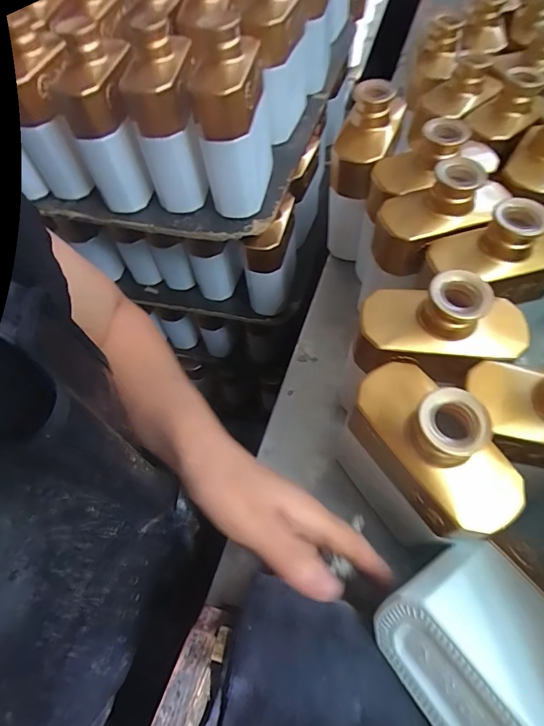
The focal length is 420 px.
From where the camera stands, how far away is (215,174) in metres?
0.450

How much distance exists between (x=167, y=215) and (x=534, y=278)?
38.0cm

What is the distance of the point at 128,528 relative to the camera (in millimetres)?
241

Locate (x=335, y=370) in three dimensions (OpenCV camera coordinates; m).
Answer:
(0.065, 0.007, 0.427)

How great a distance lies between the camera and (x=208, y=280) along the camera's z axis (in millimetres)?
612

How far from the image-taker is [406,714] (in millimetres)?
221

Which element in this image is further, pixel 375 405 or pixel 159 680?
pixel 159 680

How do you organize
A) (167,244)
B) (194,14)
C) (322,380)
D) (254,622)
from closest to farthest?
(254,622)
(322,380)
(194,14)
(167,244)

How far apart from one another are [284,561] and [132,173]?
1.380ft

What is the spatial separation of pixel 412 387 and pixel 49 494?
0.220 metres

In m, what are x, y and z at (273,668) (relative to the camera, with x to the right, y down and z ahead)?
(0.001, 0.165, 0.225)

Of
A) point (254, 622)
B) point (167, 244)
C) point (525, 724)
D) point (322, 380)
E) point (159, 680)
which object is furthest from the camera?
point (167, 244)

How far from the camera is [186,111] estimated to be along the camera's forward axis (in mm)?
390

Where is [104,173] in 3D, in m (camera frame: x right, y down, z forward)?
(-0.182, -0.206, 0.451)

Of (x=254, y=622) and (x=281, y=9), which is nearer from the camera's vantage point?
(x=254, y=622)

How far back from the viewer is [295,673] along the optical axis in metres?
0.223

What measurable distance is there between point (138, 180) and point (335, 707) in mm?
490

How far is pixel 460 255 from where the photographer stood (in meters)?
0.329

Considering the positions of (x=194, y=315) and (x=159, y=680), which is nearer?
(x=159, y=680)

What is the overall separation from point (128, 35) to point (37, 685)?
49.3 centimetres

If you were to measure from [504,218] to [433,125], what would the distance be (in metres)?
0.103

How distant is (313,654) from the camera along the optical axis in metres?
0.227

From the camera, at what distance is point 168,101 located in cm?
39.0
